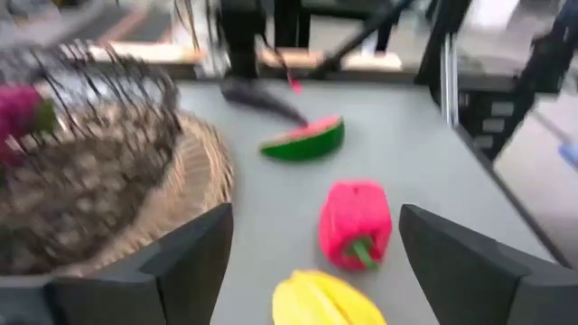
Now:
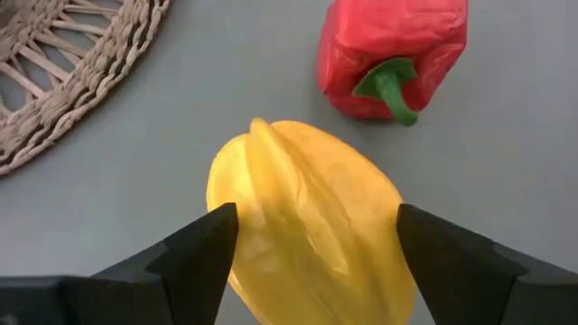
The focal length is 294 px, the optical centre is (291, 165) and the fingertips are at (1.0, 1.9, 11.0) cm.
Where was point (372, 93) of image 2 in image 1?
[352, 253]
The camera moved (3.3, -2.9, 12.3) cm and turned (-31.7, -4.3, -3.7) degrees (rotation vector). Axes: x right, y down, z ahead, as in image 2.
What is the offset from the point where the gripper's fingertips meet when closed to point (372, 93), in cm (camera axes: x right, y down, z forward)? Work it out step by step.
Match in image 1: (352, 253)
Lens distortion: small
Without the rotation = (352, 253) rotated by (31.7, 4.3, 3.7) degrees = (375, 91)
Shift in x = 375 − 372 = 3 px, too small to triangulate
Estimated depth ≈ 13.7 cm
Right of the camera = (x − centre x) × depth / focal length = (372 − 291) × 13.7 / 294 = 3.8 cm
Down from the camera = (y − centre y) × depth / focal length = (93 − 165) × 13.7 / 294 = -3.4 cm
From the fingertips = (right, down, depth) − fingertips = (3.8, -3.4, 13.7) − (1.0, 1.9, 11.0) = (2.8, -5.3, 2.7) cm
Between the fingers? no
